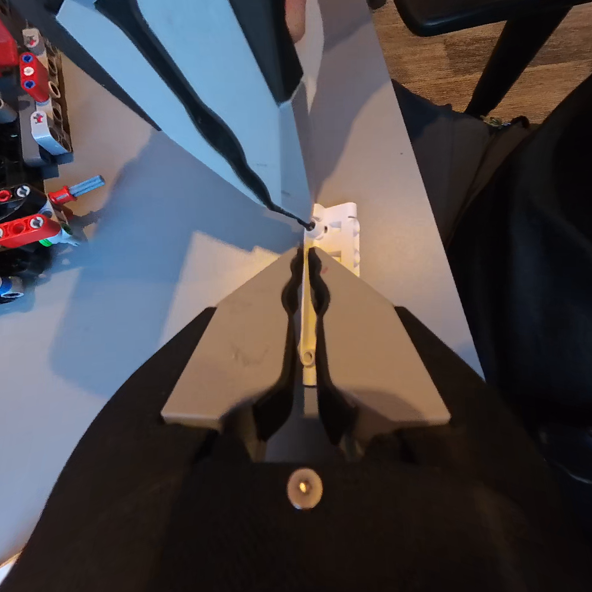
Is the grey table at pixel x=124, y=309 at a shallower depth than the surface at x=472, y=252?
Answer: yes
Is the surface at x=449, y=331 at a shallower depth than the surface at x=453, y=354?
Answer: no
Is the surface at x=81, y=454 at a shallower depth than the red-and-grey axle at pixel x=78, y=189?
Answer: yes
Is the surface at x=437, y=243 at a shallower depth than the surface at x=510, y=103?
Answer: yes
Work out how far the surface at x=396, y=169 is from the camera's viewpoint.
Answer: 16.4cm
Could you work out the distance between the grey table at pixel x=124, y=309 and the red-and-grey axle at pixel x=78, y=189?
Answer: 6.0cm
